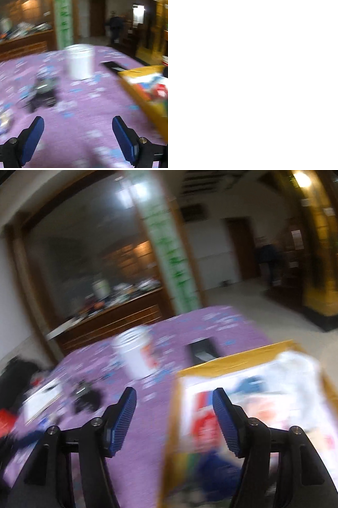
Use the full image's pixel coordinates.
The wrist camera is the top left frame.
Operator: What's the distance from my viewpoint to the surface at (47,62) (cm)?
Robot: 51.5cm
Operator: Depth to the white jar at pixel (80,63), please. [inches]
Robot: 13.9in
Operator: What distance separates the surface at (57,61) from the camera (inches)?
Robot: 20.6in
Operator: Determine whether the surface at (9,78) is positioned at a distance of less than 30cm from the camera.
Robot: no
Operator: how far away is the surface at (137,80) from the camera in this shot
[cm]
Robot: 36.7cm
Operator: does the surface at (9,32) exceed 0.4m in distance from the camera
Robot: yes
